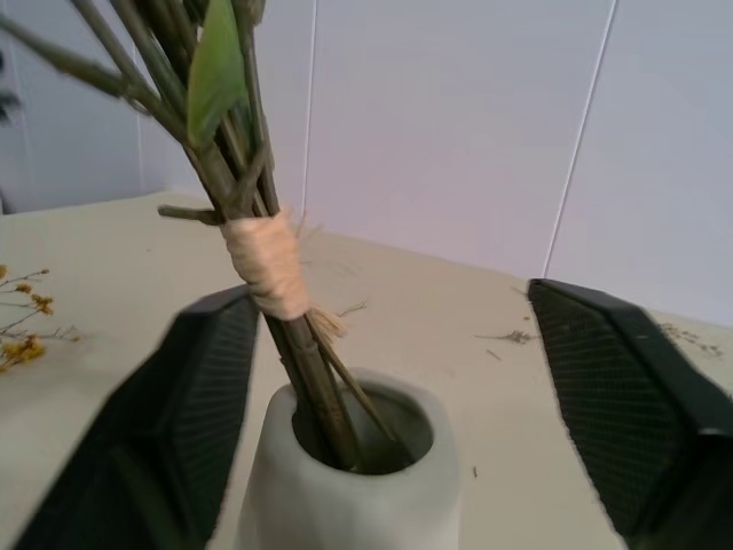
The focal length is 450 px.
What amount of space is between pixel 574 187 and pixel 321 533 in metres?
0.584

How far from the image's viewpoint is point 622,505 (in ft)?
0.228

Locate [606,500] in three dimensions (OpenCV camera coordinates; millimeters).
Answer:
(41, 38, 74)

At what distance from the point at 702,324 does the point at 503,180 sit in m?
0.302

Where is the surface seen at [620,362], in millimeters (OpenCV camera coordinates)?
(40, 14, 69)

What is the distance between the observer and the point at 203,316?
78 millimetres

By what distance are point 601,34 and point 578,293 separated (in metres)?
0.581

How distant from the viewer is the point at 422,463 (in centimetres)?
11.1

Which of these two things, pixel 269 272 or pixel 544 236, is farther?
pixel 544 236

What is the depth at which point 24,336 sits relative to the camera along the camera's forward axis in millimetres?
380

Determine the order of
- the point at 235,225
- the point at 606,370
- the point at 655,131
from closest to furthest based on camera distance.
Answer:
1. the point at 606,370
2. the point at 235,225
3. the point at 655,131

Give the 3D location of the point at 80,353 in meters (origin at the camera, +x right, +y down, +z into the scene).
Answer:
(-0.227, 0.066, 0.366)

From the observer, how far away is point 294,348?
0.110 metres

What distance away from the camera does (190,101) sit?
8.3cm

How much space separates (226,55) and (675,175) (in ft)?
2.003

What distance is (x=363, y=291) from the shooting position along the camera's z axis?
1.799ft

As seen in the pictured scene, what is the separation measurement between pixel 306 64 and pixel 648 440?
737mm

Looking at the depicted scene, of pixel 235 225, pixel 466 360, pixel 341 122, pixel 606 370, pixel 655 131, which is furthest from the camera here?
pixel 341 122

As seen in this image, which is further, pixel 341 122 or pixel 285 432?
pixel 341 122

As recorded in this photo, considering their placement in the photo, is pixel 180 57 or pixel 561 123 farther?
pixel 561 123

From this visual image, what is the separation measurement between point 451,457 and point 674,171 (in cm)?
56.7

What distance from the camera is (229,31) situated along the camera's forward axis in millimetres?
78

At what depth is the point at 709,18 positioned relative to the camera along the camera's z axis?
0.485 meters
